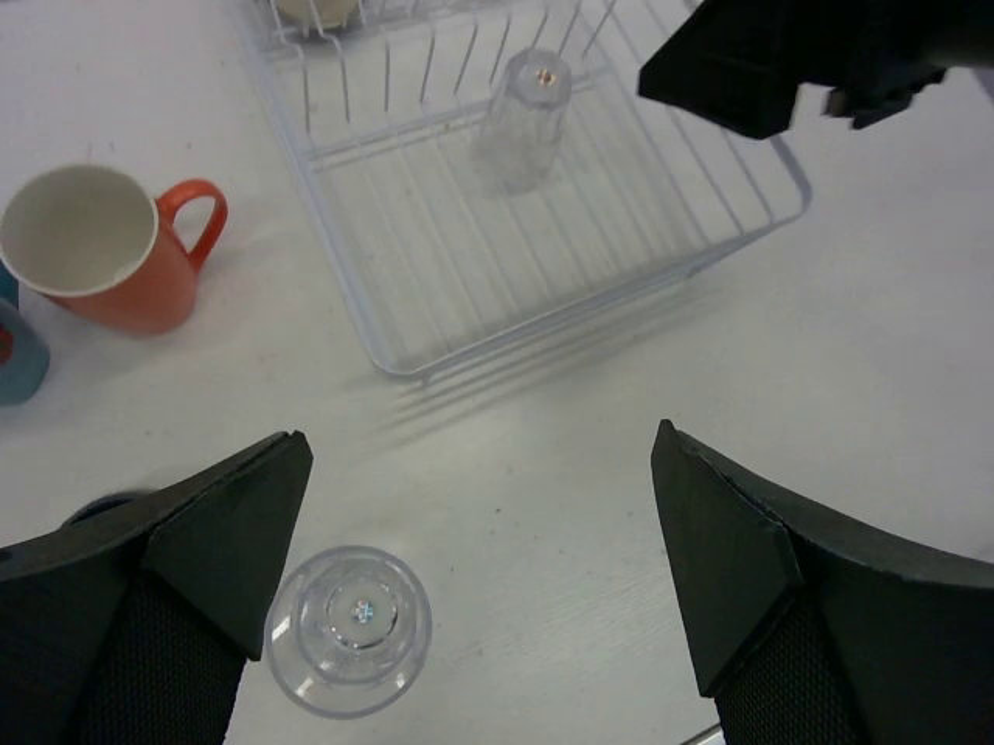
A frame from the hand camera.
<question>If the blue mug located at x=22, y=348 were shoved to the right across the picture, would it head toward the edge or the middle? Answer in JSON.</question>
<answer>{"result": "the middle"}</answer>
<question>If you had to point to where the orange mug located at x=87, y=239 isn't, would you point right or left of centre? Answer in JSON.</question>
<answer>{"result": "right"}</answer>
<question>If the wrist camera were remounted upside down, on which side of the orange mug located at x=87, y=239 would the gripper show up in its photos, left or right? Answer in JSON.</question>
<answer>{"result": "left"}</answer>
